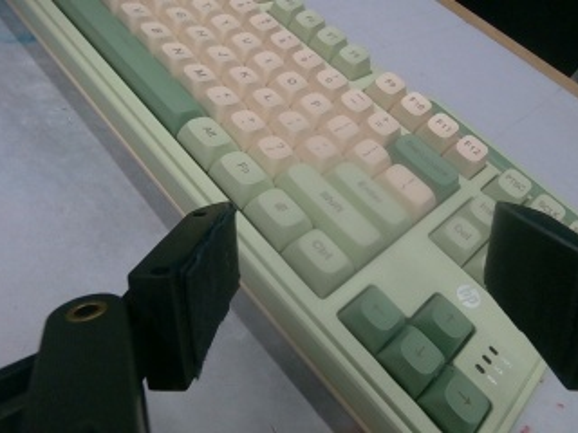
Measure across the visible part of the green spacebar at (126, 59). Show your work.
Actual size ≈ 1.8 cm
Opposite edges: (116, 69), (143, 45)
Apparent size = √((143 - 116)² + (69 - 45)²) = 36 px
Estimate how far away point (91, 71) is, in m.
0.180
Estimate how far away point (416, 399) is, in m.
0.128
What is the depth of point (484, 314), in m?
0.153
